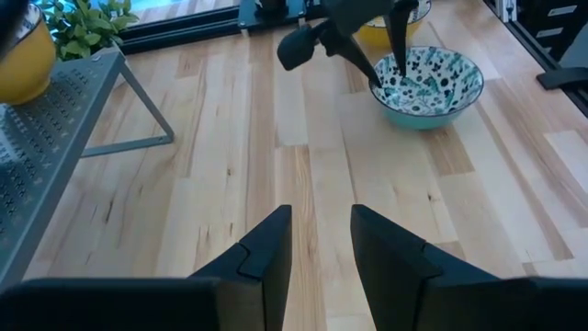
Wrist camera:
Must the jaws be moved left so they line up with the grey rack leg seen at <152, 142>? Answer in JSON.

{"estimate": true}

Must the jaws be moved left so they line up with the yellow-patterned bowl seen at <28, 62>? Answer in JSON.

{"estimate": true}

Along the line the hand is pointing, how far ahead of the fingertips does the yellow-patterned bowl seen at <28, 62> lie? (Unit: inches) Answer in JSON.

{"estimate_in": 6.8}

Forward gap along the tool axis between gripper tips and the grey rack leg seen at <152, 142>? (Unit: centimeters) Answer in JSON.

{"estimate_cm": 31.4}

